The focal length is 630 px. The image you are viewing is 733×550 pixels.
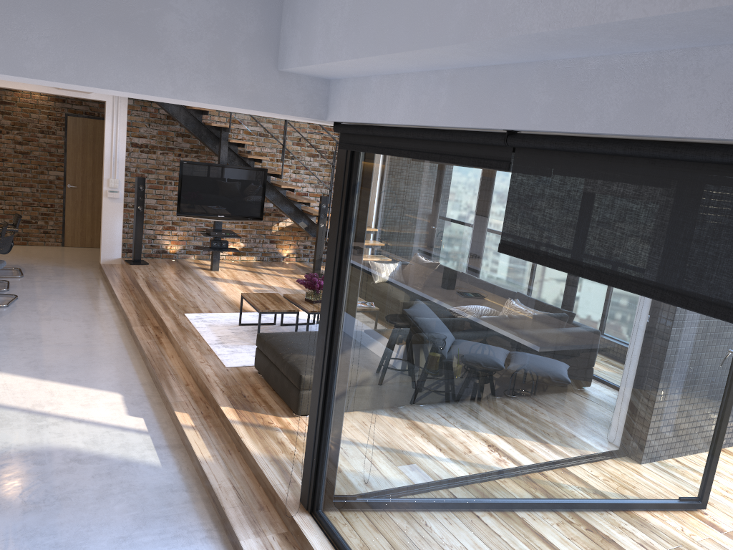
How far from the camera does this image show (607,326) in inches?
68.3

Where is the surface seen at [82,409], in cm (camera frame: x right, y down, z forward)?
(-213, 93, 476)

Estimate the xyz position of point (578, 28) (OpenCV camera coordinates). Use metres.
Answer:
(0.43, -0.52, 1.29)

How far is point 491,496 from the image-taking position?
216cm

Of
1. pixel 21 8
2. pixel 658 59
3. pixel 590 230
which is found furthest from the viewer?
pixel 21 8

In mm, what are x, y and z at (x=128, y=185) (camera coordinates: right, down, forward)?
(-3371, -1401, 8990)

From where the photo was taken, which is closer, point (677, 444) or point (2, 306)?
point (677, 444)

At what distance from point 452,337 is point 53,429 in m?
3.32

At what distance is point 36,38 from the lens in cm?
235

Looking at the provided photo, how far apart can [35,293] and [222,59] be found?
6054mm

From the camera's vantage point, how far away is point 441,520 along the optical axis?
241 centimetres

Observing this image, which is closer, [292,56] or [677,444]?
[677,444]

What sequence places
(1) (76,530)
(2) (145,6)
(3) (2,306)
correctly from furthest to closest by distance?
(3) (2,306) → (1) (76,530) → (2) (145,6)

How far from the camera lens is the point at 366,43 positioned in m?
2.06

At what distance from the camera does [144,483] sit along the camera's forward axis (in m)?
3.88

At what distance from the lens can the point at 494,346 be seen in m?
2.15

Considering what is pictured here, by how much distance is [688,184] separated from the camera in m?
1.42

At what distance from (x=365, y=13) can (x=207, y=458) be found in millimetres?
2995

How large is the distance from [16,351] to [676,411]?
571 centimetres

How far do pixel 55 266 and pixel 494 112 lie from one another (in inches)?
338

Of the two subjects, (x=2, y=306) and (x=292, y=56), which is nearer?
(x=292, y=56)

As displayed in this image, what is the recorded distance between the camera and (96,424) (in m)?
4.55

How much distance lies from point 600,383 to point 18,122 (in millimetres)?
10302
